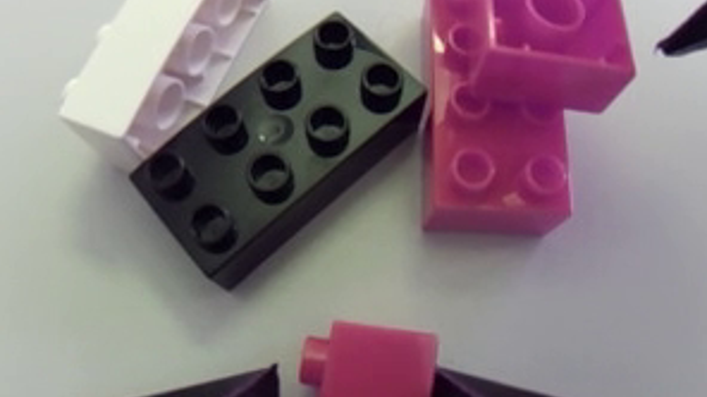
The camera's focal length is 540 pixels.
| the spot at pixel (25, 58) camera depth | 14.7 cm |
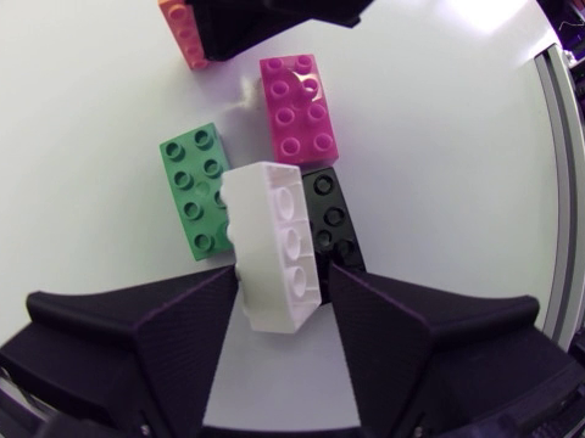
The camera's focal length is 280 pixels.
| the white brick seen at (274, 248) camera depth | 11.9 cm |
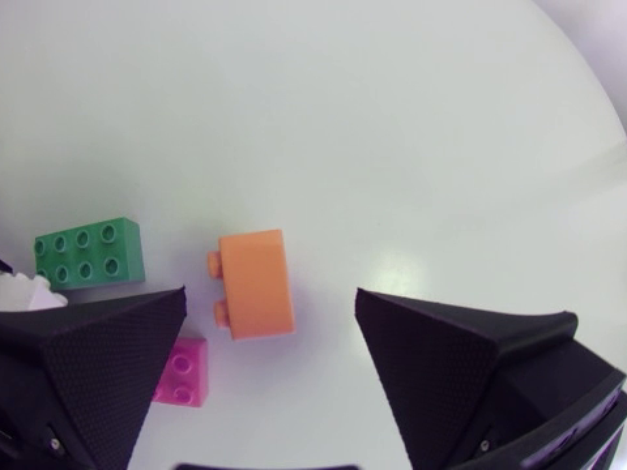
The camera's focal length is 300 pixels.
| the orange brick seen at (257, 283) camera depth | 8.3 cm |
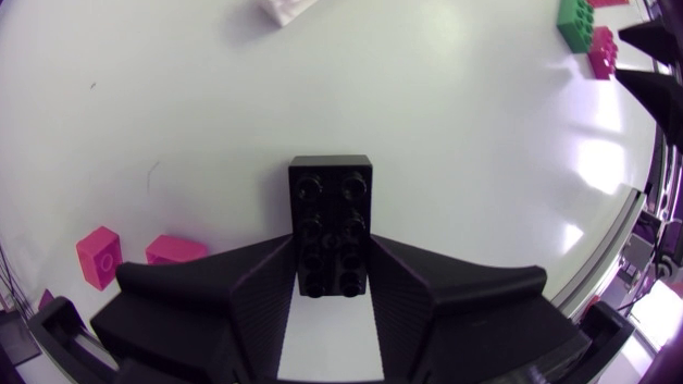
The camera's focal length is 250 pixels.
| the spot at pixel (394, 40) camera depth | 10.0 cm |
